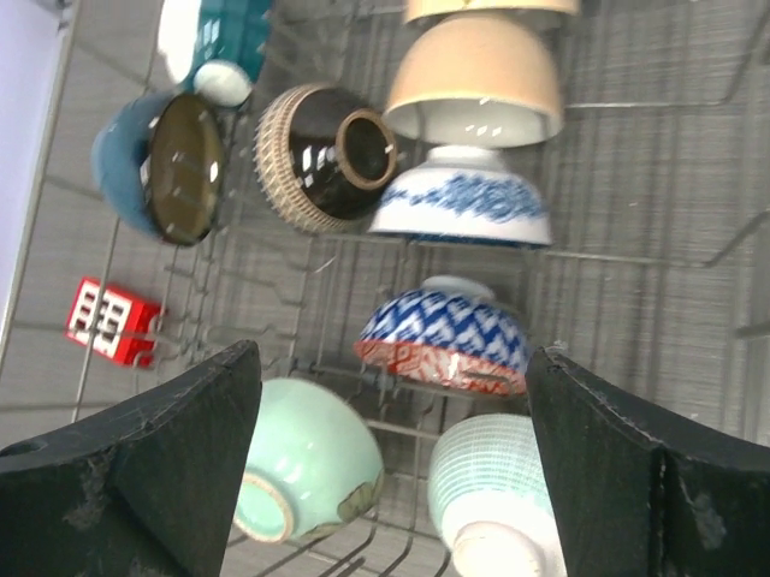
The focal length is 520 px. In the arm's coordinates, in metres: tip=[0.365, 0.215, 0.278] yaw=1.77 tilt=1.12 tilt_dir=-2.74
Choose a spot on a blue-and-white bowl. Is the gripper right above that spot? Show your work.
Blue-and-white bowl: pixel (456, 201)
Spot straight below the gripper: (501, 381)
Error right in the image: about -0.015 m
Error up in the image: about 0.097 m
Image right, in the arm's axes = (cos(yaw), sin(yaw)) = (cos(1.77), sin(1.77)) = (-0.198, 0.980)
Image up, in the arm's axes = (-sin(yaw), cos(yaw)) = (-0.980, -0.198)
Move = error right * image right + error up * image up = -0.015 * (-0.198, 0.980) + 0.097 * (-0.980, -0.198) = (-0.092, -0.034) m
Goal = tip + move = (0.365, 0.215) + (-0.092, -0.034) = (0.273, 0.181) m
Distance to move = sqrt((-0.092)^2 + (-0.034)^2) = 0.098 m
Lined up (within 0.02 m)? 0.098 >= 0.02, so no
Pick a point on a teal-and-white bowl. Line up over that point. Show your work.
Teal-and-white bowl: pixel (492, 513)
Spot straight below the gripper: (501, 381)
Error right in the image: about -0.006 m
Error up in the image: about -0.069 m
Image right, in the arm's axes = (cos(yaw), sin(yaw)) = (cos(1.77), sin(1.77)) = (-0.198, 0.980)
Image up, in the arm's axes = (-sin(yaw), cos(yaw)) = (-0.980, -0.198)
Move = error right * image right + error up * image up = -0.006 * (-0.198, 0.980) + (-0.069) * (-0.980, -0.198) = (0.069, 0.008) m
Goal = tip + move = (0.365, 0.215) + (0.069, 0.008) = (0.434, 0.223) m
Distance to move = sqrt(0.069^2 + 0.008^2) = 0.069 m
Lined up to begin with (within 0.02 m)? 0.069 >= 0.02, so no
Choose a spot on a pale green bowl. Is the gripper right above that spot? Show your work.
Pale green bowl: pixel (314, 468)
Spot straight below the gripper: (501, 381)
Error right in the image: about -0.118 m
Error up in the image: about -0.052 m
Image right, in the arm's axes = (cos(yaw), sin(yaw)) = (cos(1.77), sin(1.77)) = (-0.198, 0.980)
Image up, in the arm's axes = (-sin(yaw), cos(yaw)) = (-0.980, -0.198)
Move = error right * image right + error up * image up = -0.118 * (-0.198, 0.980) + (-0.052) * (-0.980, -0.198) = (0.074, -0.105) m
Goal = tip + move = (0.365, 0.215) + (0.074, -0.105) = (0.439, 0.110) m
Distance to move = sqrt(0.074^2 + (-0.105)^2) = 0.128 m
Lined up (within 0.02 m)? 0.128 >= 0.02, so no
